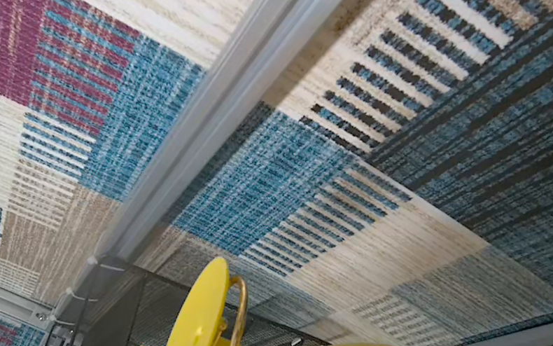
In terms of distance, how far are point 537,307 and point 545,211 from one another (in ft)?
0.453

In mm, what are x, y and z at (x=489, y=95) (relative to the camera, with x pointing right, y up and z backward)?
(135, 46, -318)

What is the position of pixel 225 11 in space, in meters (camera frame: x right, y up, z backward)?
(-0.034, 0.094, -0.299)

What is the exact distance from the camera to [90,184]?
1.537ft

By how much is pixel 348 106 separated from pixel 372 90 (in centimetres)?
2.1

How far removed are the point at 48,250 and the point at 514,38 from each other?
1.862 feet

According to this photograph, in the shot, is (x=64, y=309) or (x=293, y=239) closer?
(x=293, y=239)

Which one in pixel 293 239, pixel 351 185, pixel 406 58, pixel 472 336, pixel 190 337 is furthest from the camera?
pixel 472 336

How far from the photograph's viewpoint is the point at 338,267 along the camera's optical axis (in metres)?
0.508

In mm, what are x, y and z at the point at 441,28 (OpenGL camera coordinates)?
(95, 79, -290)

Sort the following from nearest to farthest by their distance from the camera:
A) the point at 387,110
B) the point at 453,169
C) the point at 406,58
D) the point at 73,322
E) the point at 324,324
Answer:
1. the point at 406,58
2. the point at 387,110
3. the point at 453,169
4. the point at 324,324
5. the point at 73,322

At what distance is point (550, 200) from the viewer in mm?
375

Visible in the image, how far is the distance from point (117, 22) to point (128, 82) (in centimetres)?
5.1

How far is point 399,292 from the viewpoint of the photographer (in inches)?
20.32

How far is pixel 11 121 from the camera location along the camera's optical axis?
16.08 inches

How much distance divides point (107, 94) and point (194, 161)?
100 mm

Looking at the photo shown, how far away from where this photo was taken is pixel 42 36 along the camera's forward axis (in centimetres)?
33.2

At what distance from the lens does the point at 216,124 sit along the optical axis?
0.984 ft

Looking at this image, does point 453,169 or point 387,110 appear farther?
point 453,169

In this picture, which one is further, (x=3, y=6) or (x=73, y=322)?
(x=73, y=322)

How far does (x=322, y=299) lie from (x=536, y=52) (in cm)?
35.7

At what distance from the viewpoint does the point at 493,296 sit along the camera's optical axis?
0.478 metres

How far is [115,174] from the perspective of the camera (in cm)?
45.2
